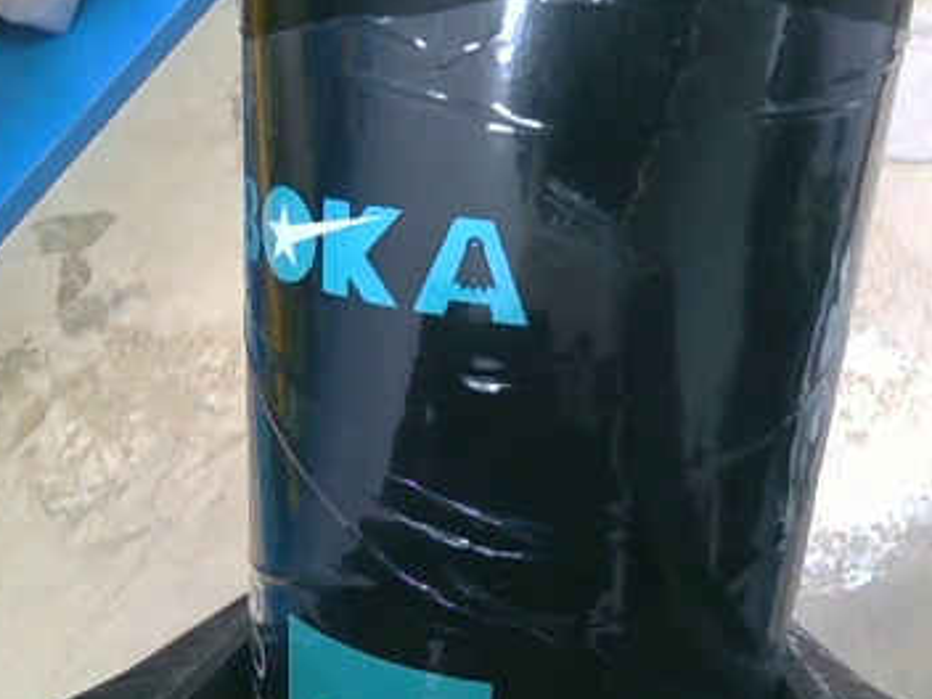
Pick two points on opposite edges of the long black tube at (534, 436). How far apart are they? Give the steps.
Actual size ≈ 5.6 cm
Endpoints: (250, 436), (824, 436)
Size in the image = 824 − 250 = 574 px
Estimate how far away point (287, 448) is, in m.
0.10
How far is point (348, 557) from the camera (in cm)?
9.3
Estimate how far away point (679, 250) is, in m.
0.08
